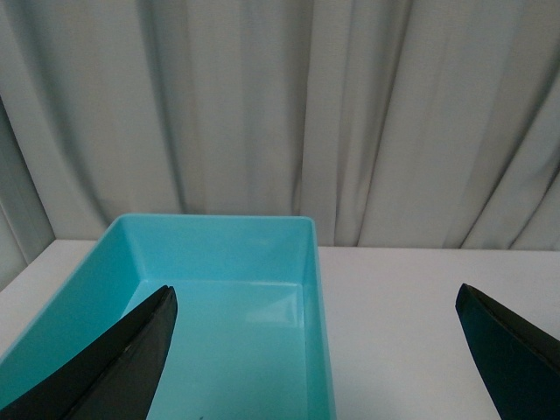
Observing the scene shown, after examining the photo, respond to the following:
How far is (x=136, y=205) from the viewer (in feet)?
1.568

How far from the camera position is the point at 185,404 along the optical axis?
1.068 ft

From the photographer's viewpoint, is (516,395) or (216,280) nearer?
(516,395)

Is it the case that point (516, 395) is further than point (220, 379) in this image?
No

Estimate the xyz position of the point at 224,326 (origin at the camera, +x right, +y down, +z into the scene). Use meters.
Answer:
(-0.064, 0.130, 0.407)

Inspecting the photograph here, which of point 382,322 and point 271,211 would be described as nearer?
point 382,322

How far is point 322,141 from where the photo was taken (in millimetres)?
416

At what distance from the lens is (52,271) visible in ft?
1.610

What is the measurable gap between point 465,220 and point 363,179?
175 millimetres

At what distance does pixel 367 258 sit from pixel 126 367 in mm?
475

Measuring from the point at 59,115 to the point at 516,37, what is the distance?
531 millimetres

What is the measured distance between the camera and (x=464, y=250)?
538 mm

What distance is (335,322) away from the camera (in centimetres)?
41.6

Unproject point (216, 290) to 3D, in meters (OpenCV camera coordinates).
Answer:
(-0.082, 0.099, 0.455)

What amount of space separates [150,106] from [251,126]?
0.117 meters

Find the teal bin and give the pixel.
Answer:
(308,263)

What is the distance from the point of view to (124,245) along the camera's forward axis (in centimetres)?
42.7

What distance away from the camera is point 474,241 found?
1.732ft
